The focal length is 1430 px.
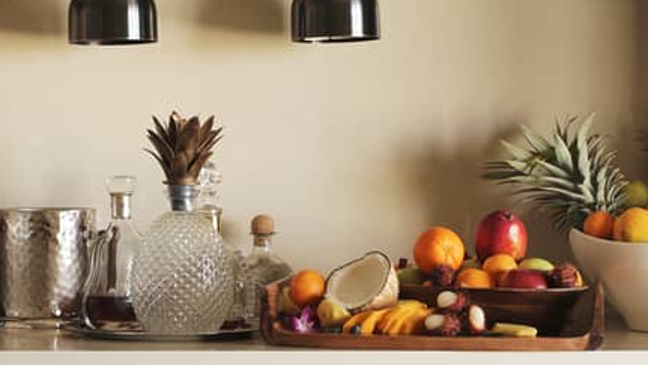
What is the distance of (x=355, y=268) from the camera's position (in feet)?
7.74

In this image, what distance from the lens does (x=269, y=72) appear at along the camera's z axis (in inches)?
107

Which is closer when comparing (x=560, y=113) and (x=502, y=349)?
(x=502, y=349)

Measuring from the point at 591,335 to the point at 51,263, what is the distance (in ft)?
3.09

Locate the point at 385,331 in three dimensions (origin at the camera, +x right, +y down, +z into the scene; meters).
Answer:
(0.09, 0.23, 2.22)

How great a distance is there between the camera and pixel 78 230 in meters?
2.53

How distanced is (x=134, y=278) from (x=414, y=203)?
0.63m

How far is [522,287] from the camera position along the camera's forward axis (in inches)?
90.6

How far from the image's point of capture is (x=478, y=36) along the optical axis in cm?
273

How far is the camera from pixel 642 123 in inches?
108

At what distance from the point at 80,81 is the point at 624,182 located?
1023 mm

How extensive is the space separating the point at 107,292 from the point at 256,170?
44cm

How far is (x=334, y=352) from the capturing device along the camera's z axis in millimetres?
2147

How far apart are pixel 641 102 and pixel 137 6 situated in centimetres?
98

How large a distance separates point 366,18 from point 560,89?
0.45 metres

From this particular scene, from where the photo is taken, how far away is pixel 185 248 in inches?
92.0

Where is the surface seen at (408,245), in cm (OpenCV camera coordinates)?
(16, 12, 273)

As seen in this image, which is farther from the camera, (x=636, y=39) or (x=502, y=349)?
(x=636, y=39)

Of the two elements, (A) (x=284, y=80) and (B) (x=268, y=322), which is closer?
(B) (x=268, y=322)

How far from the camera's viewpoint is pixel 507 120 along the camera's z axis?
8.98ft

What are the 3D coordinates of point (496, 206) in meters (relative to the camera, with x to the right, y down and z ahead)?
(0.33, 0.05, 2.74)
